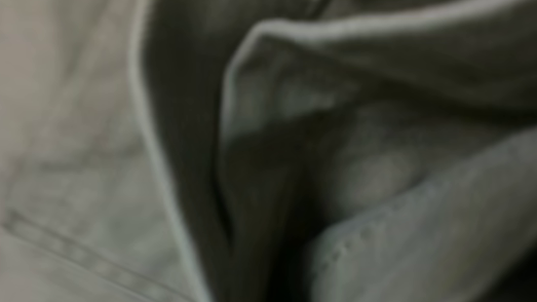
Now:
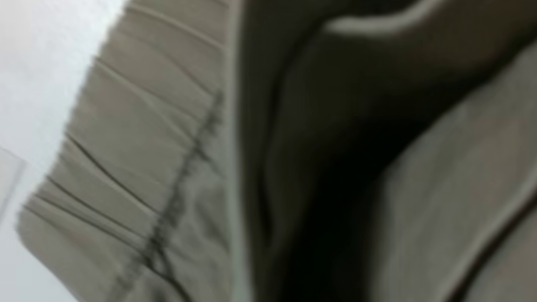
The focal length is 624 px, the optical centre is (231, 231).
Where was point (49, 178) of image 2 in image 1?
out of view
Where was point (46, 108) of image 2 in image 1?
out of view
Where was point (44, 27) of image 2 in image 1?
out of view
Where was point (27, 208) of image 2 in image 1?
out of view
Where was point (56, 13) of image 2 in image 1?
out of view
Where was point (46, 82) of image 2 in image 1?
out of view
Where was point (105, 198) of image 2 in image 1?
out of view
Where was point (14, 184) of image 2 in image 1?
out of view
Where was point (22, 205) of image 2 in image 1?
out of view
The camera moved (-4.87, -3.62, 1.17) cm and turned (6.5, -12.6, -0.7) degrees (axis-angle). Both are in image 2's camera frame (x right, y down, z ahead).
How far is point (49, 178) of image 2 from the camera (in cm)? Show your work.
Match in image 1: out of view, so can't triangulate
Estimated depth ~ 20.5 cm
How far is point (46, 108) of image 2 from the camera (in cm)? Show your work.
Match in image 1: out of view, so can't triangulate
Estimated depth ~ 20.9 cm
